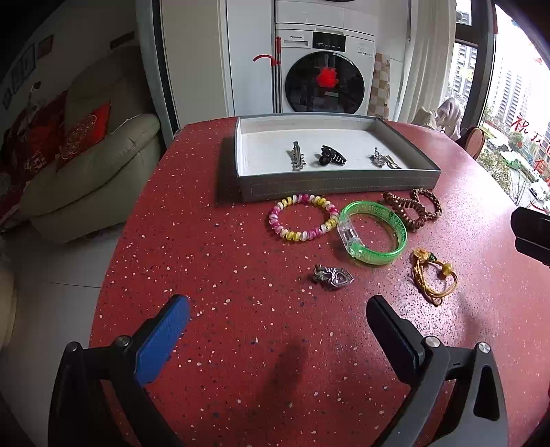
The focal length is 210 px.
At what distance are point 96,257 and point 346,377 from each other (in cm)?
124.7

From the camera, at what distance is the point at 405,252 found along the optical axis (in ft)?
0.622

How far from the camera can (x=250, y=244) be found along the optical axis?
0.658ft

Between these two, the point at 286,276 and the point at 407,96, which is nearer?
the point at 286,276

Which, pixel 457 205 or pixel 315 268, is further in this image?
pixel 457 205

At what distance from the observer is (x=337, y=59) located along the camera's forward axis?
868 mm

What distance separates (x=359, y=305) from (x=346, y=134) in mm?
333

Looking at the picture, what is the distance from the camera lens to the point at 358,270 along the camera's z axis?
0.179 m

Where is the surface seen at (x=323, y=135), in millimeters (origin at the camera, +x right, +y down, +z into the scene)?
(86, -185, 356)

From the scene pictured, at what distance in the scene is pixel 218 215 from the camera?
0.228 metres

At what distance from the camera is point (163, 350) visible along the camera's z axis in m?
0.075

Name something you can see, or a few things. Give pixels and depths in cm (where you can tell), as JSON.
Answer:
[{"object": "grey tray", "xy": [337, 187], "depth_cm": 23.6}, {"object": "yellow cord bracelet", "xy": [435, 275]}, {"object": "washing machine", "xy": [325, 69], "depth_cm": 92.2}, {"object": "silver heart clip", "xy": [333, 276], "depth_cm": 17.0}, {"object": "silver brooch", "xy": [380, 160], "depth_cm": 28.8}, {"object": "round red speckled table", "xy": [223, 258], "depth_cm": 19.1}]

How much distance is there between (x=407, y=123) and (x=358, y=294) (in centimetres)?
54.9

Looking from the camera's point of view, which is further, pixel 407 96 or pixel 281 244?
pixel 407 96

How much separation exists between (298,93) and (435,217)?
1159 mm

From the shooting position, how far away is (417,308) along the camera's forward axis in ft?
0.491

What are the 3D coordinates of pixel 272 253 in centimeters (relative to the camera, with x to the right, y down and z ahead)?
(-0.4, 1.7, 19.3)

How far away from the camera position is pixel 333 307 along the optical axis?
15.9 centimetres
